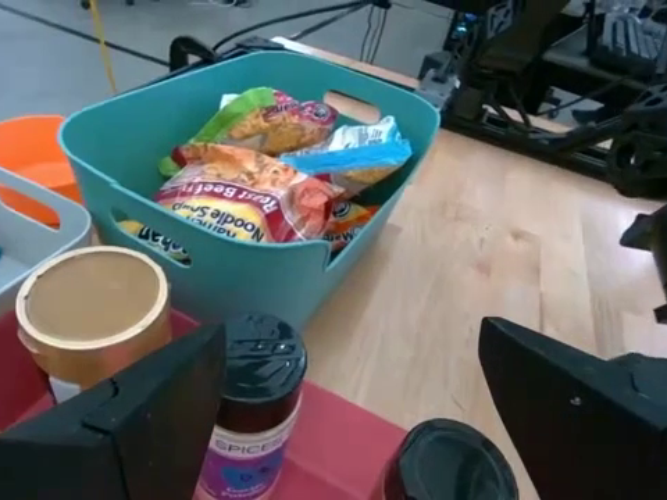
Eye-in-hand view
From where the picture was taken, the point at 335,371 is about 314 mm away.
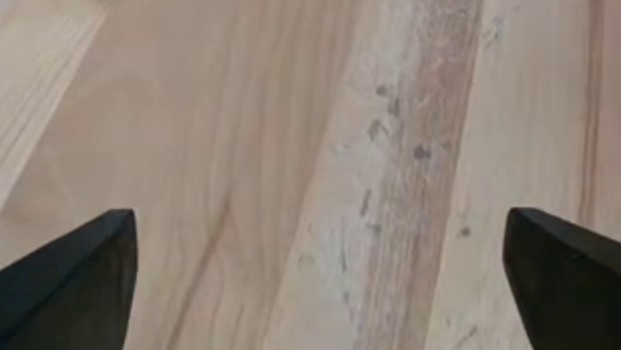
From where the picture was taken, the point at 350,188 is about 223 mm away.
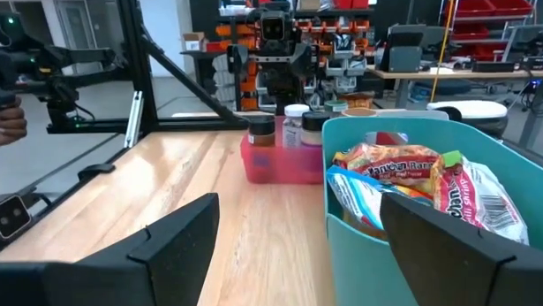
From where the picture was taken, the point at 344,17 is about 2655 mm away.
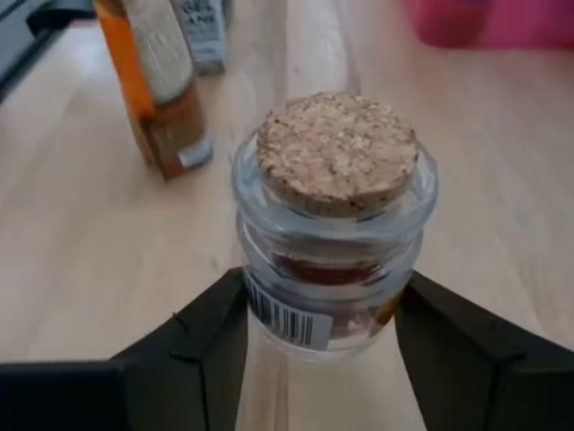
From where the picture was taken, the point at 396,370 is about 134 mm away.
